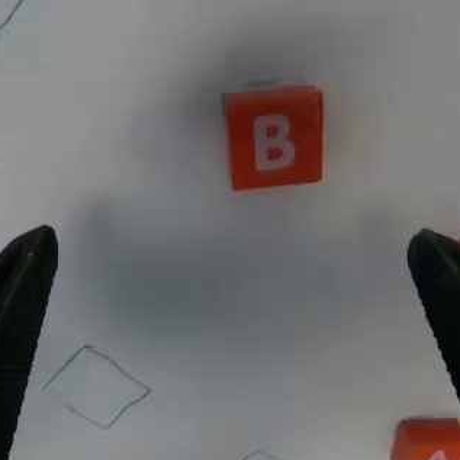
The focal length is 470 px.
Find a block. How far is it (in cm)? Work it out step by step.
Location: (274, 116)
Edge pixels: (271, 89), (281, 185)
Apparent size = √((281 − 271)² + (185 − 89)²) = 97 px
Real size ≈ 3.0 cm
Depth = focal length × real size ÷ apparent size = 470 × 3.0 ÷ 97 = 14.5 cm
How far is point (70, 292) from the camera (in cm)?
19.4
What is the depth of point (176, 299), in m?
0.197
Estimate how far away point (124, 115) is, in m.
0.159
